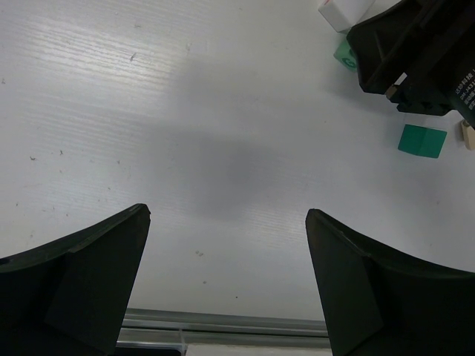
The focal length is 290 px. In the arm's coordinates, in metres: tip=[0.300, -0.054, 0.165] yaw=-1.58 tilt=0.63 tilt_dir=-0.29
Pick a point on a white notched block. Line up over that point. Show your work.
White notched block: at (344, 14)
Spot straight below the gripper: (201, 155)
Offset right in the picture: about 0.123 m
Offset up in the picture: about 0.126 m
Picture right, in the arm's axes = (cos(yaw), sin(yaw)) = (cos(-1.58), sin(-1.58)) = (-0.009, -1.000)
Picture up, in the arm's axes = (-sin(yaw), cos(yaw)) = (1.000, -0.009)
Move = offset right * picture right + offset up * picture up = 0.123 * (-0.009, -1.000) + 0.126 * (1.000, -0.009) = (0.125, -0.124) m
Target = tip + move = (0.300, -0.054) + (0.125, -0.124) = (0.425, -0.178) m
Distance to move = sqrt(0.125^2 + (-0.124)^2) = 0.176 m
Already lined up (within 0.02 m)? 0.176 >= 0.02, so no
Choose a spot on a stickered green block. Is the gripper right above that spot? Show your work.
Stickered green block: at (344, 55)
Spot straight below the gripper: (201, 155)
Offset right in the picture: about 0.134 m
Offset up in the picture: about 0.095 m
Picture right, in the arm's axes = (cos(yaw), sin(yaw)) = (cos(-1.58), sin(-1.58)) = (-0.009, -1.000)
Picture up, in the arm's axes = (-sin(yaw), cos(yaw)) = (1.000, -0.009)
Move = offset right * picture right + offset up * picture up = 0.134 * (-0.009, -1.000) + 0.095 * (1.000, -0.009) = (0.094, -0.135) m
Target = tip + move = (0.300, -0.054) + (0.094, -0.135) = (0.394, -0.189) m
Distance to move = sqrt(0.094^2 + (-0.135)^2) = 0.165 m
Lined up (within 0.02 m)? 0.165 >= 0.02, so no
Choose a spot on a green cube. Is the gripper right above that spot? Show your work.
Green cube: at (419, 141)
Spot straight below the gripper: (201, 155)
Offset right in the picture: about 0.230 m
Offset up in the picture: about 0.013 m
Picture right, in the arm's axes = (cos(yaw), sin(yaw)) = (cos(-1.58), sin(-1.58)) = (-0.009, -1.000)
Picture up, in the arm's axes = (-sin(yaw), cos(yaw)) = (1.000, -0.009)
Move = offset right * picture right + offset up * picture up = 0.230 * (-0.009, -1.000) + 0.013 * (1.000, -0.009) = (0.011, -0.230) m
Target = tip + move = (0.300, -0.054) + (0.011, -0.230) = (0.311, -0.284) m
Distance to move = sqrt(0.011^2 + (-0.230)^2) = 0.230 m
Lined up (within 0.02 m)? 0.230 >= 0.02, so no
